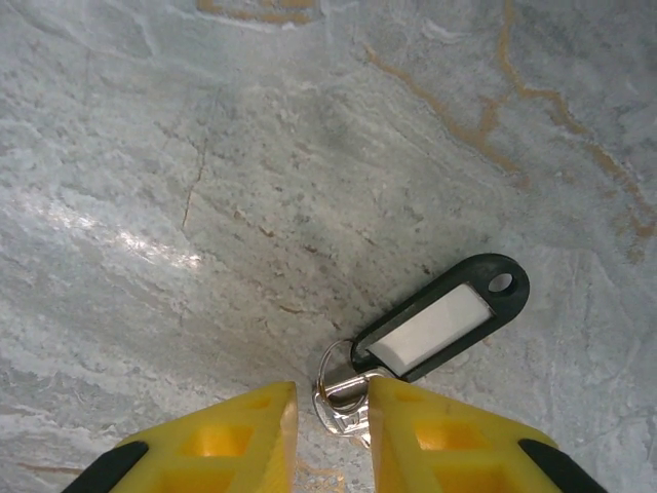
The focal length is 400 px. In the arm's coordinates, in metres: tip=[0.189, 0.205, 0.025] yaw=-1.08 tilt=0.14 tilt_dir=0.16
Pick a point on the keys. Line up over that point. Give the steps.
Keys: at (345, 409)
Spot straight below the gripper: (331, 365)
Error right in the picture ≈ 0.004 m
Error up in the picture ≈ -0.014 m
Picture right, in the arm's axes = (cos(yaw), sin(yaw)) = (cos(-1.08), sin(-1.08)) = (0.471, -0.882)
Picture up, in the arm's axes = (-sin(yaw), cos(yaw)) = (0.882, 0.471)
Move = error right · picture right + error up · picture up = 0.004 · (0.471, -0.882) + (-0.014) · (0.882, 0.471) = (-0.010, -0.010) m
Goal = tip + move = (0.189, 0.205) + (-0.010, -0.010) = (0.179, 0.195) m
Distance to move = √((-0.010)² + (-0.010)²) = 0.014 m
Lined up before the move (within 0.02 m)? 0.014 < 0.02, so yes
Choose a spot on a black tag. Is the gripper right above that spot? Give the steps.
Black tag: at (439, 319)
Spot straight below the gripper: (331, 365)
Error right in the picture ≈ 0.027 m
Error up in the picture ≈ 0.014 m
Picture right, in the arm's axes = (cos(yaw), sin(yaw)) = (cos(-1.08), sin(-1.08)) = (0.471, -0.882)
Picture up, in the arm's axes = (-sin(yaw), cos(yaw)) = (0.882, 0.471)
Move = error right · picture right + error up · picture up = 0.027 · (0.471, -0.882) + 0.014 · (0.882, 0.471) = (0.025, -0.017) m
Goal = tip + move = (0.189, 0.205) + (0.025, -0.017) = (0.214, 0.188) m
Distance to move = √(0.025² + (-0.017)²) = 0.030 m
Lined up (within 0.02 m)? 0.030 ≥ 0.02, so no
